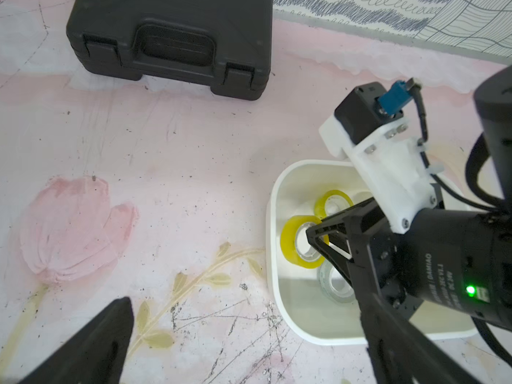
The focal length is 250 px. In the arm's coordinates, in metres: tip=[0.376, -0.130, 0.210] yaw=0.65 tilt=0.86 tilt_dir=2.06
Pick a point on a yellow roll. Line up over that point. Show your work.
Yellow roll: at (296, 223)
Going straight down, the gripper lands at: (216, 289)
Error right in the image ≈ 0.089 m
Error up in the image ≈ 0.066 m
Image right, in the arm's axes = (cos(yaw), sin(yaw)) = (cos(0.65), sin(0.65)) = (0.796, 0.605)
Image up, in the arm's axes = (-sin(yaw), cos(yaw)) = (-0.605, 0.796)
Move = error right · image right + error up · image up = 0.089 · (0.796, 0.605) + 0.066 · (-0.605, 0.796) = (0.031, 0.106) m
New position = tip + move = (0.376, -0.130) + (0.031, 0.106) = (0.407, -0.024) m
Length of the move = √(0.031² + 0.106²) = 0.110 m
Lined up before the move (within 0.02 m)? 0.110 ≥ 0.02, so no
